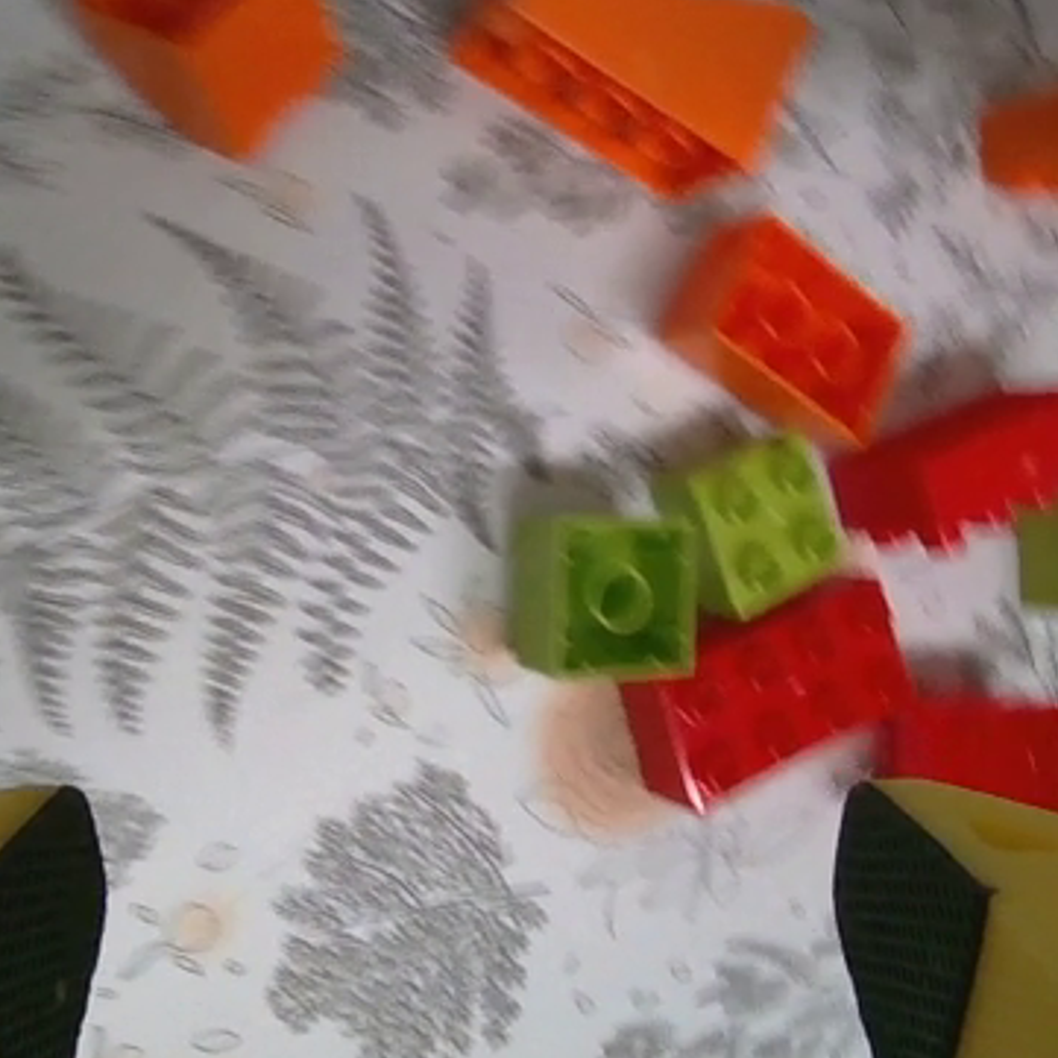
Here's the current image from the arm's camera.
- If I'm facing the camera, should I look to my right or left of the green brick at (602, 599) to find the red lego at (810, 672)?
= left
- If a card slides sideways across the lens and the green brick at (602, 599) is still visible after the red lego at (810, 672) is hidden, which side did the card come from, left or right?
= right
